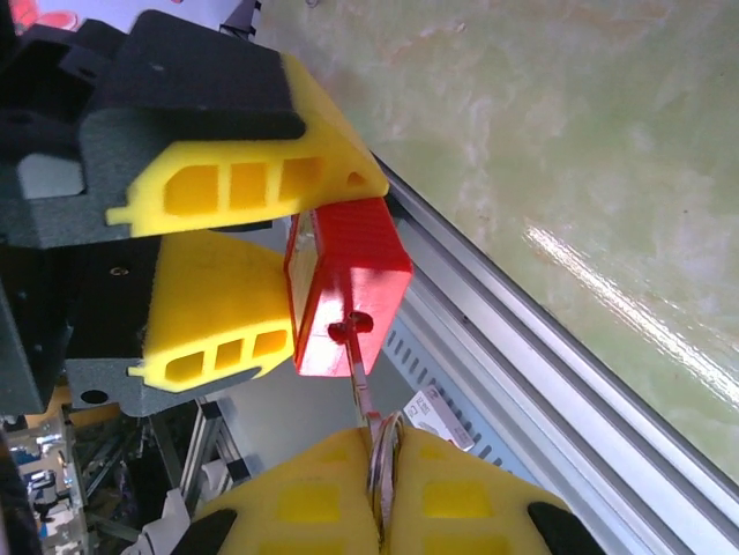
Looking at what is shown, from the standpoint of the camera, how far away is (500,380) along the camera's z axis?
31.6 centimetres

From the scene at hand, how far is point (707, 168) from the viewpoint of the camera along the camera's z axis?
212 millimetres

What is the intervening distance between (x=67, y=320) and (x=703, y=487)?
289 mm

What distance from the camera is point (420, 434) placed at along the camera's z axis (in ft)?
0.288

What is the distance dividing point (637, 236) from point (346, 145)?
0.668 feet

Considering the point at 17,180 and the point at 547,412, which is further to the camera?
the point at 547,412

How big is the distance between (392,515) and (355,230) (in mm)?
60

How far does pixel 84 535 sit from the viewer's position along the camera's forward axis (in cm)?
293.2

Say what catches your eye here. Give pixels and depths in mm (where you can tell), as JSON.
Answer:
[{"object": "thin ring", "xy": [386, 445]}, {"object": "padlock", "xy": [352, 289], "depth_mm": 98}, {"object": "key", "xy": [360, 372], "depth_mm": 94}]

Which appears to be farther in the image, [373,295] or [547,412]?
[547,412]

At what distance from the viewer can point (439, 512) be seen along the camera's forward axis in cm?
6.6

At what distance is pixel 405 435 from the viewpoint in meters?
0.087

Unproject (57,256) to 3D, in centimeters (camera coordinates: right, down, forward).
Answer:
(-7.4, -0.5, 10.4)

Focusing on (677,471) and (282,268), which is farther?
(677,471)

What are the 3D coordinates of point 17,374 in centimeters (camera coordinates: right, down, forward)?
(-7.4, 2.0, 9.3)

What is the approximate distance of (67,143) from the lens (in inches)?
2.68

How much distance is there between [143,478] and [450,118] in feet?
12.469

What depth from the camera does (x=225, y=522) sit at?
0.061 metres
